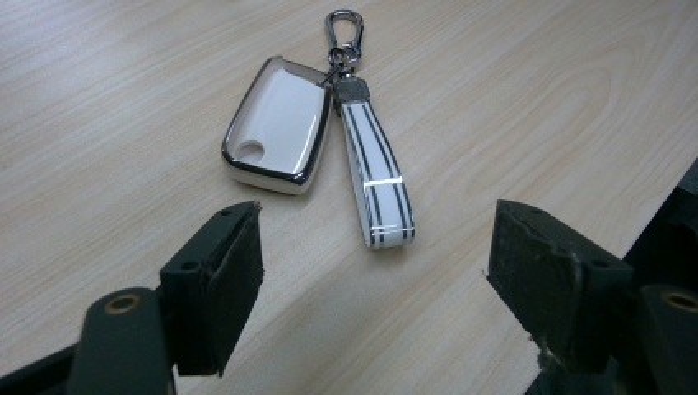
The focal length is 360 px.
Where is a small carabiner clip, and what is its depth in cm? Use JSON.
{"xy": [344, 53], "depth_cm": 19.1}
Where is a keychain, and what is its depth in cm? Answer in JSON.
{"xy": [275, 135], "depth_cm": 15.5}
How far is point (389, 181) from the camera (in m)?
0.141
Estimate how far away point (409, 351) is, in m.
0.133
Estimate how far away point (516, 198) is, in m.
0.166
